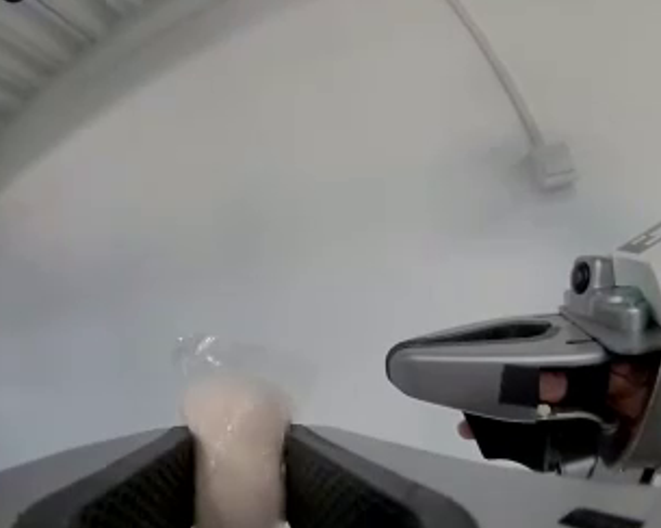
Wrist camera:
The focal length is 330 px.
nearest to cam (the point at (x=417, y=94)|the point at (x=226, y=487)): the point at (x=226, y=487)
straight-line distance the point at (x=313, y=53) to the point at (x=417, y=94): 12.1 inches
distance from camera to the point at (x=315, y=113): 31.0 inches
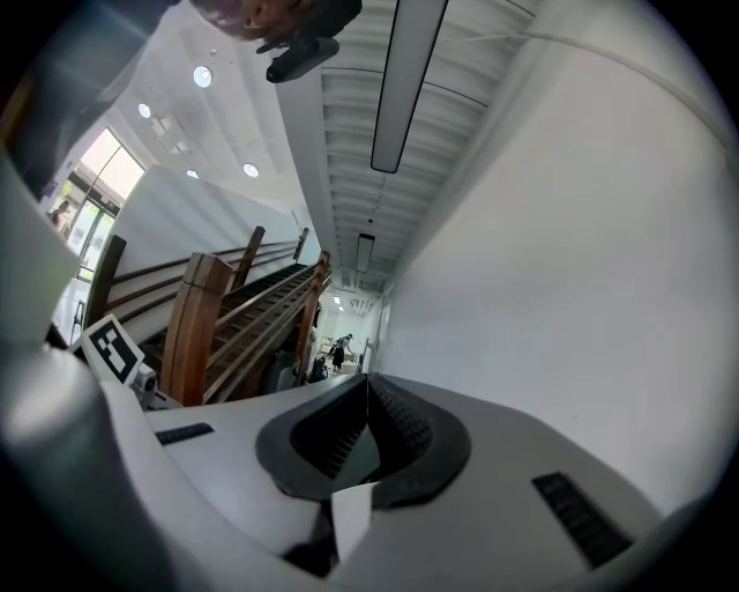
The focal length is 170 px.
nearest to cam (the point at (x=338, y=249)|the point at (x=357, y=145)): the point at (x=357, y=145)
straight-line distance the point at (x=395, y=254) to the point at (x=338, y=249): 40.7 inches
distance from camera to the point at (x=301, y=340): 102.6 inches
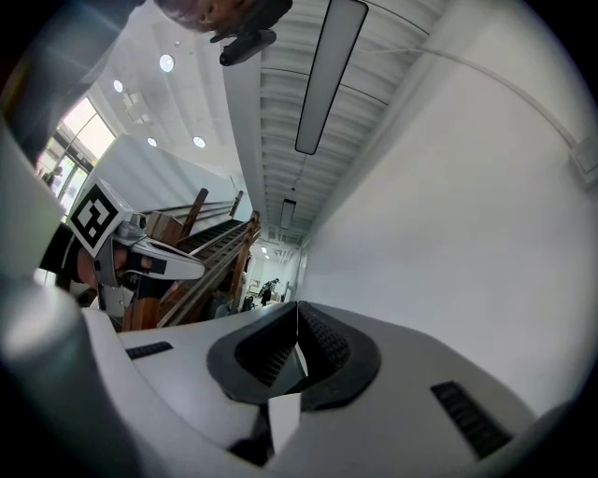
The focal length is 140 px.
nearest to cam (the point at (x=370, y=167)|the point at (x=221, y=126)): the point at (x=370, y=167)
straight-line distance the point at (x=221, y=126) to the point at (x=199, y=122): 16.2 inches
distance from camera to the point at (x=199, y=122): 62.6 inches
